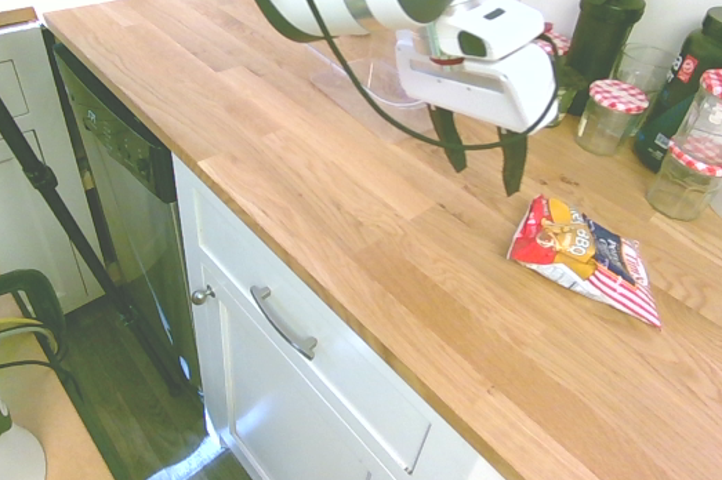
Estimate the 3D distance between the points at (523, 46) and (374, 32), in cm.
13.2
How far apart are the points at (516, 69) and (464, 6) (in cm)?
7.4
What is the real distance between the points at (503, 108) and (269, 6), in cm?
23.1
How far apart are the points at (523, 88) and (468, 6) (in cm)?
8.9
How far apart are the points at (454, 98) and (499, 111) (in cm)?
6.3
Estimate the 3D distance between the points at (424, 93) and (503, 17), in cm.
14.9
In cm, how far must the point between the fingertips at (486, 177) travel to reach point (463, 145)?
4.9
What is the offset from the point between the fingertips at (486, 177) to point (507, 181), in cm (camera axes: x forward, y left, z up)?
-5.1, -0.9, -0.3
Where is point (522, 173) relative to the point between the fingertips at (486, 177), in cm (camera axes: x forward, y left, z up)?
-4.9, -2.6, 0.5
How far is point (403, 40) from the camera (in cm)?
59.3
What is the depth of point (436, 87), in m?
0.58
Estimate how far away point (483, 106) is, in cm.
52.8
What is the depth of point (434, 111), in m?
0.62
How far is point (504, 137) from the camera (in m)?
0.54
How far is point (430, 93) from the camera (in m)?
0.60
